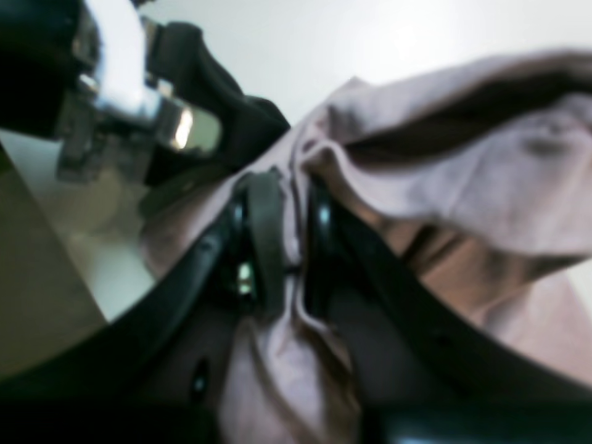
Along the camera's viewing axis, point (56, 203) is 8.3 in out.
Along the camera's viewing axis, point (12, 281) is 39.9 in out.
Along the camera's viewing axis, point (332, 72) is 7.5 in out.
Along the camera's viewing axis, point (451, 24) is 7.2 in out.
